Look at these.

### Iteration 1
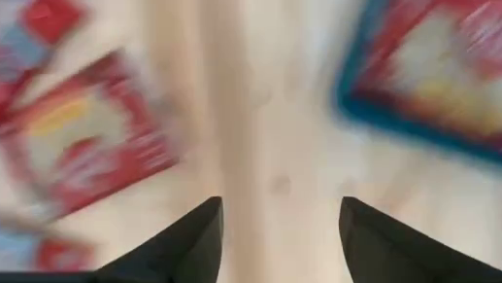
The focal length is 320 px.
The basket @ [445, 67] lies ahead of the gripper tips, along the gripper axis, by fifteen centimetres.

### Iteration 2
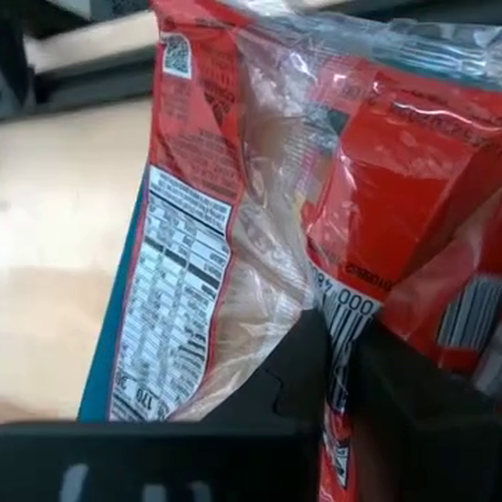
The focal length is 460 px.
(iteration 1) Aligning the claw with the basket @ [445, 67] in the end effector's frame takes fourteen centimetres to the right and four centimetres up.
